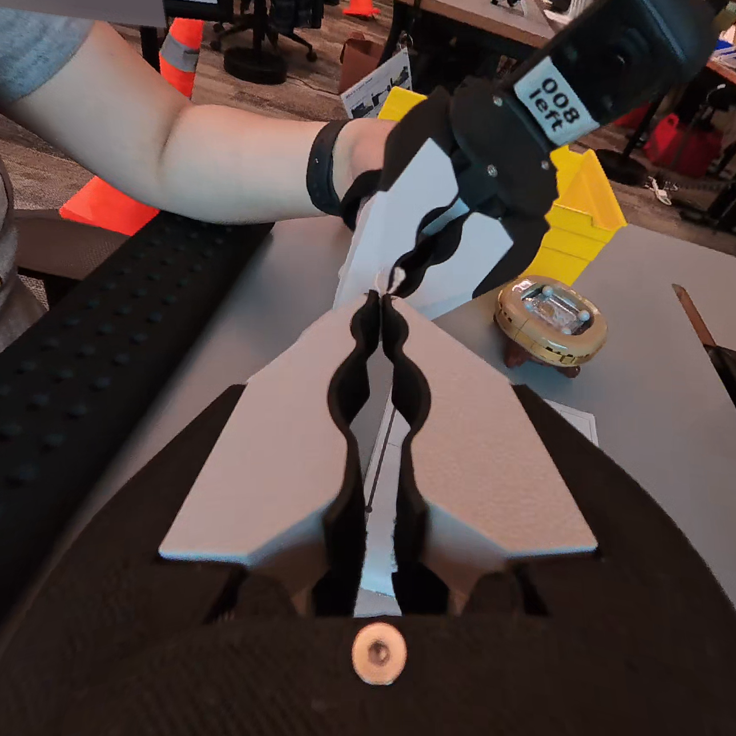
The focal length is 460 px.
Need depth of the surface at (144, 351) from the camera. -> 31.9 cm.
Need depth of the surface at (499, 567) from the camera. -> 6.5 cm.
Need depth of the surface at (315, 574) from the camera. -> 7.7 cm.
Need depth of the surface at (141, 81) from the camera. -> 36.2 cm.
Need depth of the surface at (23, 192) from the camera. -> 153.9 cm.
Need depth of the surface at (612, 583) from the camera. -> 6.1 cm.
